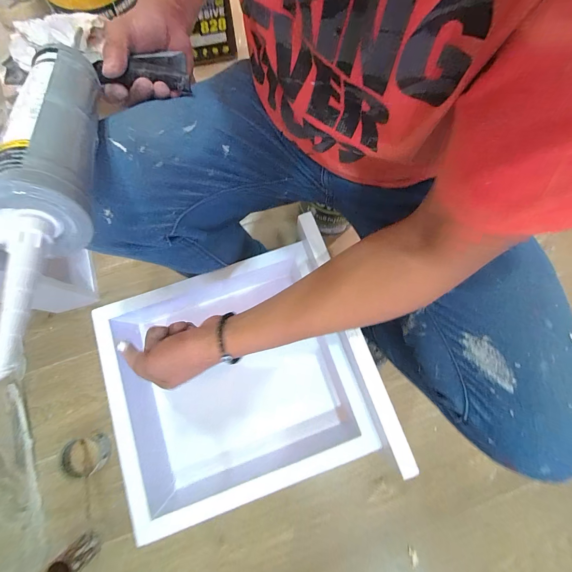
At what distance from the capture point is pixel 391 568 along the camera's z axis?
1.913ft

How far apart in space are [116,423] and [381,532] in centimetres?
59.3

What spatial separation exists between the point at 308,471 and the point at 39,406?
0.662 meters

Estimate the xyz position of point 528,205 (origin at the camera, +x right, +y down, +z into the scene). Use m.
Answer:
(0.148, -0.049, 0.172)

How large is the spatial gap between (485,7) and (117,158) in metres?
0.278

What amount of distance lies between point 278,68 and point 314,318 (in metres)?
0.228

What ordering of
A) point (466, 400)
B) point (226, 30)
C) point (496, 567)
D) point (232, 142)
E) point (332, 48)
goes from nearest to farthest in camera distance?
point (332, 48)
point (466, 400)
point (232, 142)
point (496, 567)
point (226, 30)

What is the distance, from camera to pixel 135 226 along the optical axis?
10.90 inches

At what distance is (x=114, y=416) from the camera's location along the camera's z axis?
36.8cm

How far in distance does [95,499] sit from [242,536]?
0.322 metres

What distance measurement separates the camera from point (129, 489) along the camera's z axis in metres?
0.346

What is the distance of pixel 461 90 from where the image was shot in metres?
0.163

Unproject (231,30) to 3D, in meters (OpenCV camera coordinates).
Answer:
(-0.165, -0.770, 0.846)

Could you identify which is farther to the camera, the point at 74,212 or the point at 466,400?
the point at 466,400

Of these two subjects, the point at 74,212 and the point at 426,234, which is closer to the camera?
the point at 74,212

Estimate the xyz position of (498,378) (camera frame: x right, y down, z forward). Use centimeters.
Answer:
(20.0, 8.7, 26.4)

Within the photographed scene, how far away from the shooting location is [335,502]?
609mm

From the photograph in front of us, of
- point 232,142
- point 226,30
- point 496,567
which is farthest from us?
point 226,30

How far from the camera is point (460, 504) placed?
0.633m

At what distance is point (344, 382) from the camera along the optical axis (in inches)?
15.14

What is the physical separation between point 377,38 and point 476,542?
90.1cm

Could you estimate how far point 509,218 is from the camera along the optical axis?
179 mm

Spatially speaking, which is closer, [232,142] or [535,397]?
[535,397]
